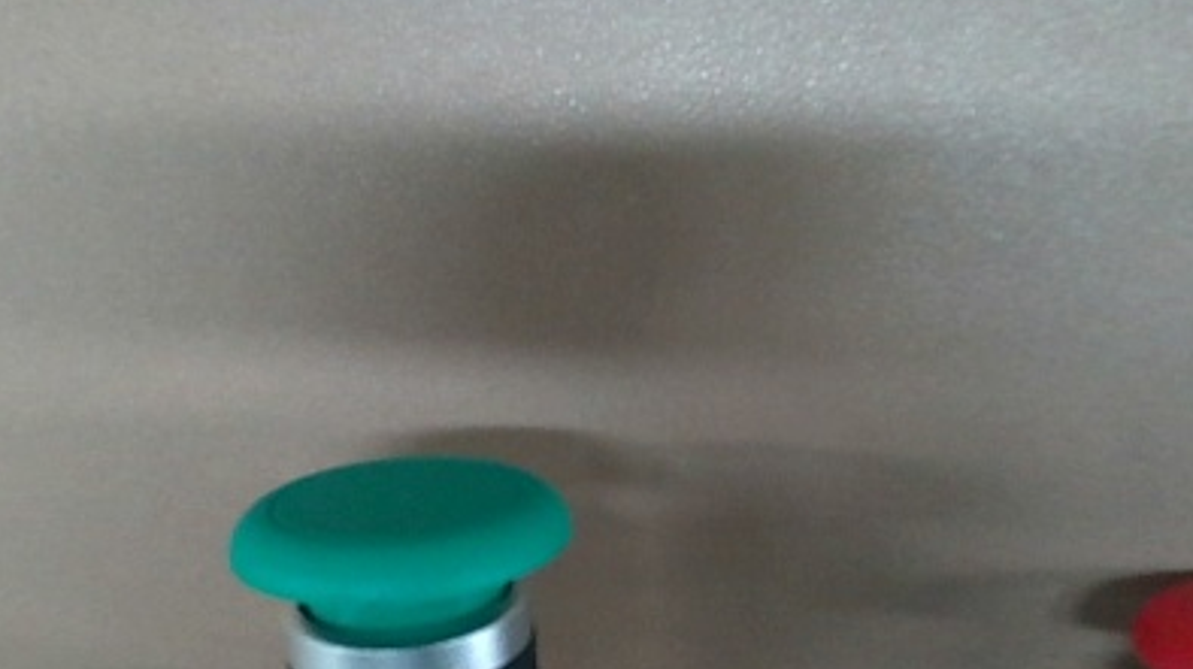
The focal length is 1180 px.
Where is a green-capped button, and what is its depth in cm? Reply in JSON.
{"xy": [404, 552], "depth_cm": 12.7}
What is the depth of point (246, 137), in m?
0.172
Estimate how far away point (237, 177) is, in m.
0.174
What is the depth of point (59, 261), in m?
0.181
